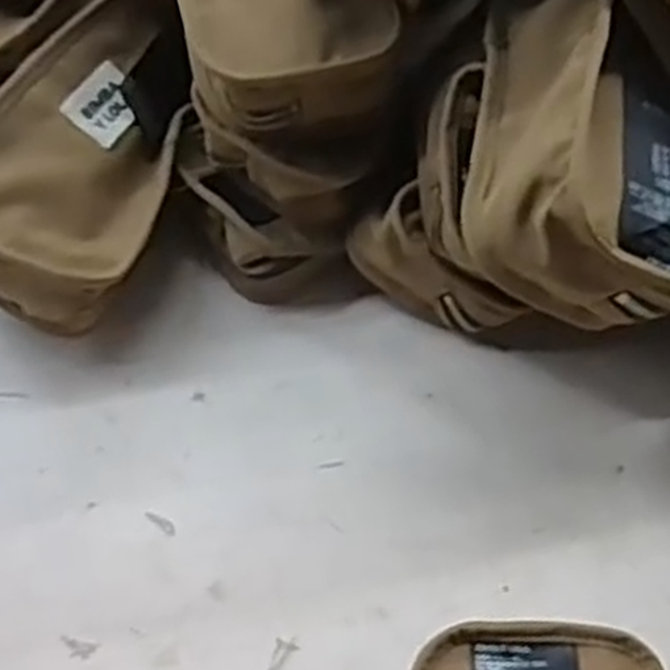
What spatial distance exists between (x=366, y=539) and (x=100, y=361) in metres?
0.16

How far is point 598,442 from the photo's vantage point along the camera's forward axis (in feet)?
1.48

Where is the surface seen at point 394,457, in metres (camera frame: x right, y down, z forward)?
(0.026, 0.054, 0.454)

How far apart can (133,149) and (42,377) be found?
0.12 meters

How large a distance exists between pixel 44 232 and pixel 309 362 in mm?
131

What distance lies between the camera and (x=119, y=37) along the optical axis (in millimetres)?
487

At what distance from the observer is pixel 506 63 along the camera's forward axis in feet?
1.28

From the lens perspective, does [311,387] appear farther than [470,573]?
Yes

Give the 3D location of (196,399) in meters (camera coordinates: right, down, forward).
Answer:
(-0.063, 0.030, 0.474)

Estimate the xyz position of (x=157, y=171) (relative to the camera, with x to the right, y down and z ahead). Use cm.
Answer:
(-8.2, -7.5, 48.3)

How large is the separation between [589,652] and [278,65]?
0.821ft

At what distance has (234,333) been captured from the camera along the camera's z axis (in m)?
0.49

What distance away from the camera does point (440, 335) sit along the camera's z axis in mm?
485

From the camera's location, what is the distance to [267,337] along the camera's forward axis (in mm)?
491

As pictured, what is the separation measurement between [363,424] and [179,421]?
0.274 ft

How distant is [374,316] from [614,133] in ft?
0.54

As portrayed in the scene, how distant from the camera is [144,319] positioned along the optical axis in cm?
50.8

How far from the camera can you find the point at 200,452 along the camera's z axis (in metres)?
0.46

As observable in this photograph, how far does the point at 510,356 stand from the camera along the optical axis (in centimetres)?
47.9
